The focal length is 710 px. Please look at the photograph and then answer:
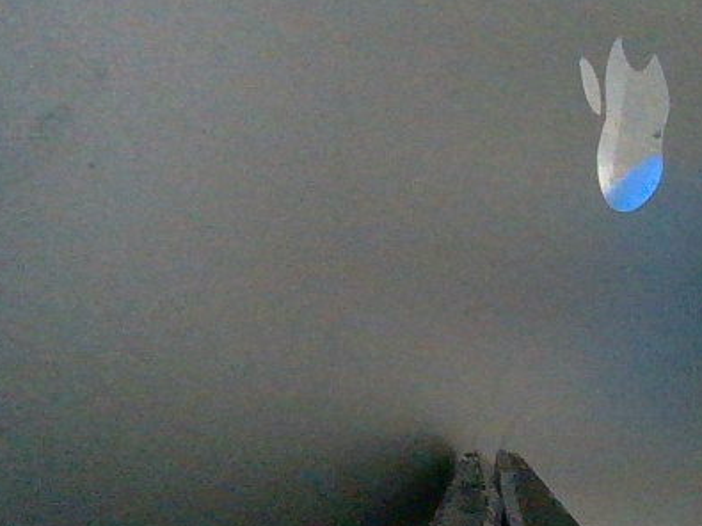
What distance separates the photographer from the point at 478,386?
103 millimetres

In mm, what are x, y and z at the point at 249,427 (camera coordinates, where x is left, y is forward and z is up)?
(11, 78, -18)

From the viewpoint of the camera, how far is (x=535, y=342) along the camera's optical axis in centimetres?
11.2

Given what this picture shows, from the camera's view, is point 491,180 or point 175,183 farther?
point 491,180

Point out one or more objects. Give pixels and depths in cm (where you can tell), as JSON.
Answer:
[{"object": "logo", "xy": [626, 130]}, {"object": "lid", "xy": [256, 183], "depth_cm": 7.7}]

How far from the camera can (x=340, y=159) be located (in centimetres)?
8.4

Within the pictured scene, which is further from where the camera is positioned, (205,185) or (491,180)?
(491,180)

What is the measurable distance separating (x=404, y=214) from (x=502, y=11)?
0.033 m

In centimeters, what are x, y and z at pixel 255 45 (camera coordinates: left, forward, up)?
(1.0, 7.7, 2.3)

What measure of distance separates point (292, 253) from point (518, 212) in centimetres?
4.1

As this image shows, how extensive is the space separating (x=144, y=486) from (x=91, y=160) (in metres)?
0.032

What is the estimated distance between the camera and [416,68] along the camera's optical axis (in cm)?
9.0

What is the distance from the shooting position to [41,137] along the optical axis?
0.066m

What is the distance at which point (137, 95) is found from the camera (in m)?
0.070

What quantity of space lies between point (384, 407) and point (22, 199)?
0.160 ft

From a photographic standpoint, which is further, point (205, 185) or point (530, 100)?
point (530, 100)

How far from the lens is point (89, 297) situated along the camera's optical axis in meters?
0.068

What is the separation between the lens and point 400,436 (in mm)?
93
